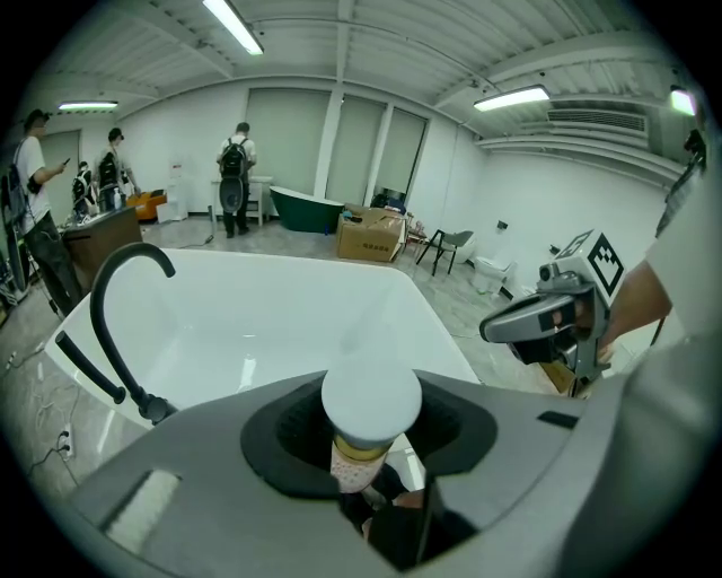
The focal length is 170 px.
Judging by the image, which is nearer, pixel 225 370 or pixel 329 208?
pixel 225 370

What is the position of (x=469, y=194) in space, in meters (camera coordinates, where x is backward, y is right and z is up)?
(-3.232, 2.431, 2.118)

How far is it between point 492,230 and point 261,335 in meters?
3.968

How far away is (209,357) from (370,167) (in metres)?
3.735

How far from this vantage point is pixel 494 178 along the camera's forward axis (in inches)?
105.04

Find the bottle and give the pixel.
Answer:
(371, 399)

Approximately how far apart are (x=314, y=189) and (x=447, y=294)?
2984 mm

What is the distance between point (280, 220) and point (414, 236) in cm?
256.9

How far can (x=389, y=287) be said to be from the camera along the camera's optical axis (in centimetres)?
89.1

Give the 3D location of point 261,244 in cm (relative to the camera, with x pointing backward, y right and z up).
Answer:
(-211.5, -140.5, 59.7)

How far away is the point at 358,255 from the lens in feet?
7.348

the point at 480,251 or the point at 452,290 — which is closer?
the point at 452,290

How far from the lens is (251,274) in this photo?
2.376ft

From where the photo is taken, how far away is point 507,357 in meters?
1.278

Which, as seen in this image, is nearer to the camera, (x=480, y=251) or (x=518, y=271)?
(x=518, y=271)

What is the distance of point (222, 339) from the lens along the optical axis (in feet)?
2.520

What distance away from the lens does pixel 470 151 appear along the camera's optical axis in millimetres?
2746

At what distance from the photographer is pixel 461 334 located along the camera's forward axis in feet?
4.778
